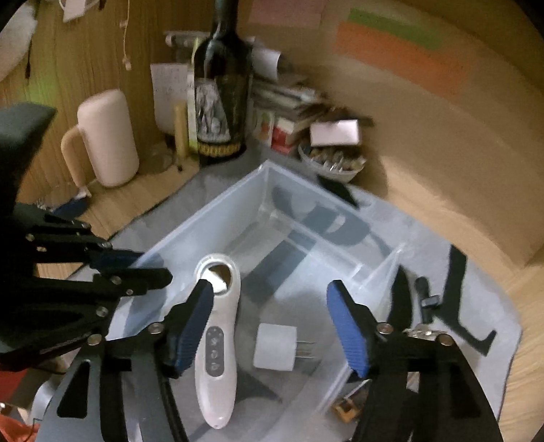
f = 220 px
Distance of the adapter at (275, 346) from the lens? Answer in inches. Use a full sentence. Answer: The distance from the camera to the adapter at (275, 346) is 5.7 inches.
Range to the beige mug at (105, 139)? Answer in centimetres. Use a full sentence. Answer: The beige mug at (105, 139) is at a depth of 24.0 centimetres.
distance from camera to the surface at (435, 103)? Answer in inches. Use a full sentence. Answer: The surface at (435, 103) has a depth from the camera of 9.1 inches.
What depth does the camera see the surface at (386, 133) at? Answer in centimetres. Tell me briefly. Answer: The surface at (386, 133) sits 31.5 centimetres from the camera.
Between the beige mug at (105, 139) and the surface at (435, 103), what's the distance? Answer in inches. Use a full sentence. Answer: The surface at (435, 103) lies at a distance from the beige mug at (105, 139) of about 19.2 inches.
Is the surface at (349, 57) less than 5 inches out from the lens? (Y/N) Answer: N
